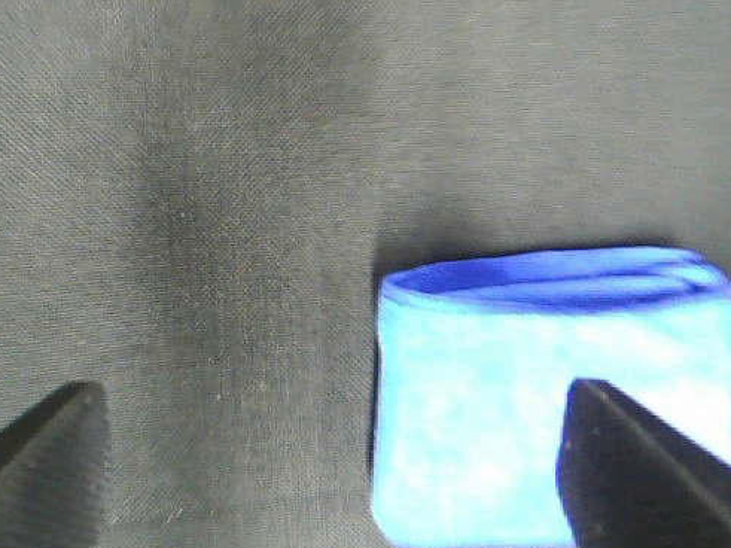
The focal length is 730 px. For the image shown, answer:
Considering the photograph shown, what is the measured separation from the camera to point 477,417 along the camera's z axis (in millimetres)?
299

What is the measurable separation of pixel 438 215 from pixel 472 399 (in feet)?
0.27

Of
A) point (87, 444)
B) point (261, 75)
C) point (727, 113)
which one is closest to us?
point (87, 444)

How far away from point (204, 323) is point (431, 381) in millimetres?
96

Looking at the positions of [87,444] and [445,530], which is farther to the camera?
[445,530]

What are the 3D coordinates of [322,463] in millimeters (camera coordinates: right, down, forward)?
(-19, 83, 327)

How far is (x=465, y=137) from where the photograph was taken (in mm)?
323

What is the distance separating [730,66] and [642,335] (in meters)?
0.14

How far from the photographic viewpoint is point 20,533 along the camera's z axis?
8.8 centimetres

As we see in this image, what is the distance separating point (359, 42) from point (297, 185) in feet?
0.21

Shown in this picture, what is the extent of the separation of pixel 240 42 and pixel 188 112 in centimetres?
3.5

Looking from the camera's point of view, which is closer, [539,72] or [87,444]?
[87,444]

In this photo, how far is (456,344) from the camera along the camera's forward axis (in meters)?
0.30

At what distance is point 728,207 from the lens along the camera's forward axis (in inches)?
14.24

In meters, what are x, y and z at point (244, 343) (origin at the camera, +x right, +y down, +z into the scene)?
(-0.051, 0.029, 0.311)

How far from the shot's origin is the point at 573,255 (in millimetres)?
340

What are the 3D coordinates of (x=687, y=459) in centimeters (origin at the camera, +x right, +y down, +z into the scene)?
(4.0, 2.3, 9.5)

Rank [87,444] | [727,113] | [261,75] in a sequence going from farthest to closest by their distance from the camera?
[727,113] > [261,75] > [87,444]

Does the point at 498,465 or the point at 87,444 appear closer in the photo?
the point at 87,444

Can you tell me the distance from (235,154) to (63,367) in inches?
4.34

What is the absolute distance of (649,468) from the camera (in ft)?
0.31

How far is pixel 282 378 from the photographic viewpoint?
1.042ft

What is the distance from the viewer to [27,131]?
0.28 m
